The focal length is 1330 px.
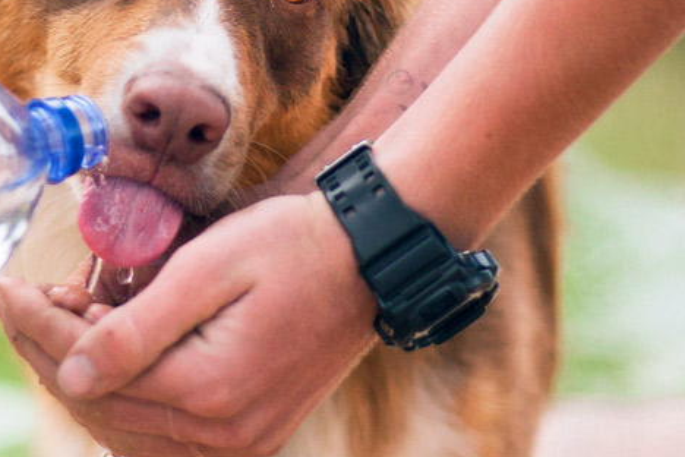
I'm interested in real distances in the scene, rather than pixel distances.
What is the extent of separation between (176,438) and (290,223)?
30cm

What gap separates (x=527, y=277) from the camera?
2.68 meters

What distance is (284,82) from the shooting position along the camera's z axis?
2287mm

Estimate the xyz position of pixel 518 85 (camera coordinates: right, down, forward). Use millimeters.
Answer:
(206, -168, 1580)

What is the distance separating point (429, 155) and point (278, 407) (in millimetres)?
353

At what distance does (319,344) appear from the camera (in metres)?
1.60

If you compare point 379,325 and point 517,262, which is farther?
point 517,262

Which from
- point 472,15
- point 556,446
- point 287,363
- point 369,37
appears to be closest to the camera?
point 287,363

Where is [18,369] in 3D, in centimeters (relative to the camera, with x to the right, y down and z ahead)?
(-125, 55, 509)

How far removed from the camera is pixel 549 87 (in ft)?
5.20

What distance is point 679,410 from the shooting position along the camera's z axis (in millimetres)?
3923

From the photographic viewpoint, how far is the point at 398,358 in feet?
7.84

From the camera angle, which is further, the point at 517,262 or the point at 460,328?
the point at 517,262

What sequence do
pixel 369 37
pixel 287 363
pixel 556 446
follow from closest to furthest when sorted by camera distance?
pixel 287 363
pixel 369 37
pixel 556 446

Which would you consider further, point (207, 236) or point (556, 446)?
point (556, 446)

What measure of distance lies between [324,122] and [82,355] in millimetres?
988

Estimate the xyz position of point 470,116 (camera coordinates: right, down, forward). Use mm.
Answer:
(151, -134, 1595)

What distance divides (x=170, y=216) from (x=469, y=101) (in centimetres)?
54

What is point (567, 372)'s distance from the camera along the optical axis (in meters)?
5.34

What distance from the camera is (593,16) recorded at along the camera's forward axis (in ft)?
5.11

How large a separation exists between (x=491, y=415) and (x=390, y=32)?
726mm

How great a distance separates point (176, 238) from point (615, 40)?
758mm

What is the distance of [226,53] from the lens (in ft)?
6.64
